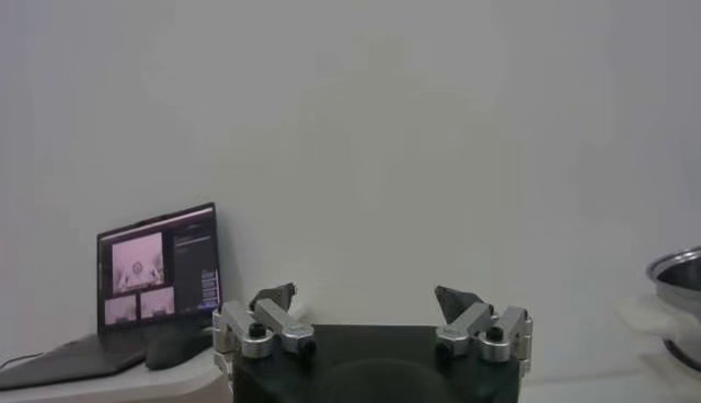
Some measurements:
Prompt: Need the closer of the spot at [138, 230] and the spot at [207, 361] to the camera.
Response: spot at [207, 361]

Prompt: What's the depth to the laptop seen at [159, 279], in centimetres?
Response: 87.1

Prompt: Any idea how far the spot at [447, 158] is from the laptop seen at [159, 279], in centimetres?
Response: 73.0

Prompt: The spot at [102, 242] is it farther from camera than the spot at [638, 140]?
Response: yes

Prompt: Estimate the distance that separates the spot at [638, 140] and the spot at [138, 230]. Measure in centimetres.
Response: 109.4

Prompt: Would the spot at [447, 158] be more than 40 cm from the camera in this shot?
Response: yes

